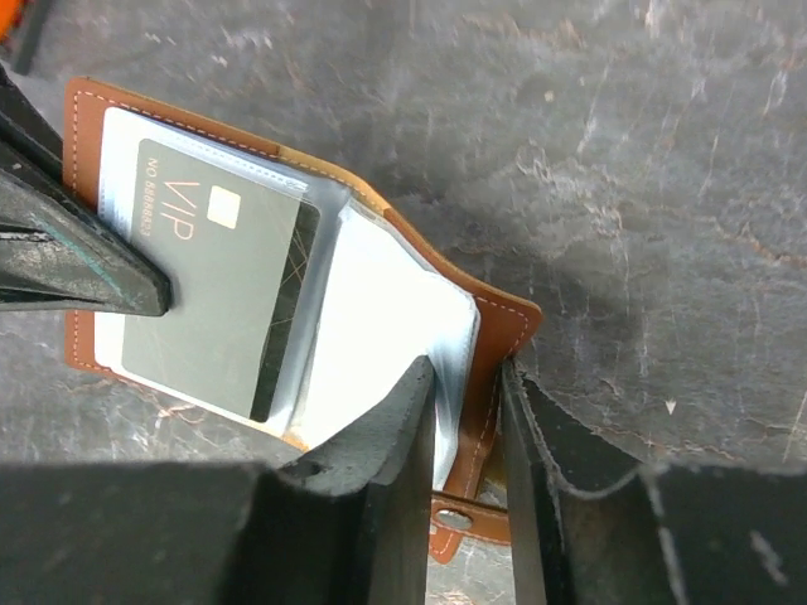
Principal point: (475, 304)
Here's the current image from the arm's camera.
Where would the dark grey credit card be in the camera's coordinate system (x right, y down, z forward)? Give x, y, z in metres.
[-0.074, -0.021, 0.161]
Starting at the gripper's fingertips, how far do you go along each camera axis (x right, y down, z forward) to get to the leather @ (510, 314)? Answer in metres as x, y, z.
[0.010, -0.014, -0.013]
